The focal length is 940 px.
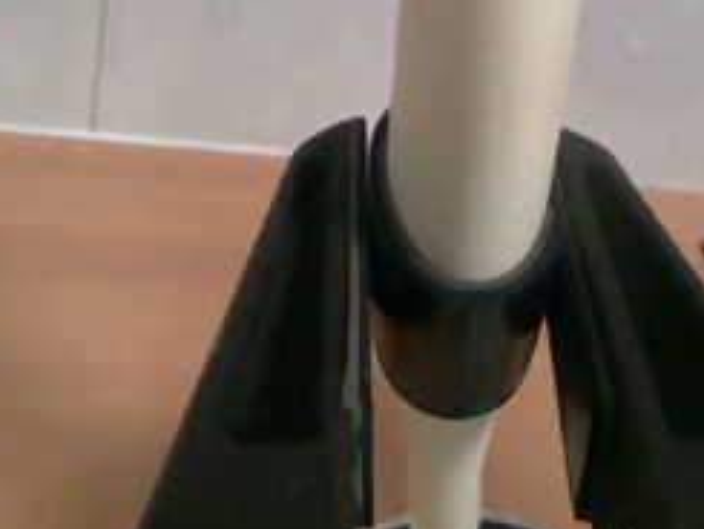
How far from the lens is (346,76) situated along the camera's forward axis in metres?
0.62

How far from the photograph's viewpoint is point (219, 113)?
0.65 metres

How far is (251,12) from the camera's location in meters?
0.59

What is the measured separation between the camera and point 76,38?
0.59 meters

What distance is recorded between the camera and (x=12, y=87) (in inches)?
23.90

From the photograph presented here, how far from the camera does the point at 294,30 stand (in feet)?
1.95

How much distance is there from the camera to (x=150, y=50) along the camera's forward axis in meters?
0.61
